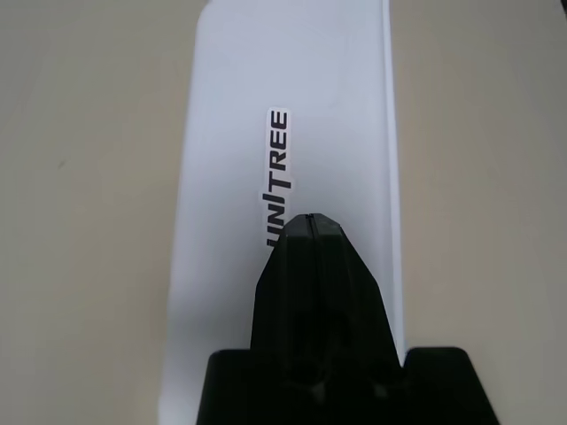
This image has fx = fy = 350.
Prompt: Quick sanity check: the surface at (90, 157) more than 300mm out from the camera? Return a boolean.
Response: false

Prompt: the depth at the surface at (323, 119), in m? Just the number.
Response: 0.137

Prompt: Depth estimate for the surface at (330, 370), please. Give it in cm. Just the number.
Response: 6.1

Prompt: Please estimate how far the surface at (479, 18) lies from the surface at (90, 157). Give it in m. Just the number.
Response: 0.198

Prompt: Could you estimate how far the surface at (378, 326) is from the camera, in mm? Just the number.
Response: 69

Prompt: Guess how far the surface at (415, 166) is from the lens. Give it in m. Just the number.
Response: 0.149

